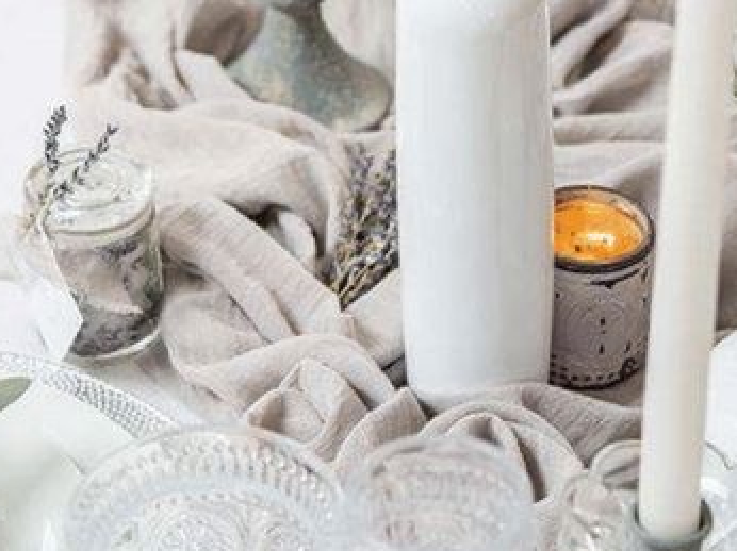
depth of the small white vase near (473, 156)
Use feet. Digits only.
4.9
Estimate how far the surface at (578, 354) lies from the amber glowing candle near (599, 288) in the physical scene. Use feet. Digits only.
0.1
How far are the surface at (177, 239) and the small white vase near (473, 156) from each other? Use feet. Digits only.
0.7
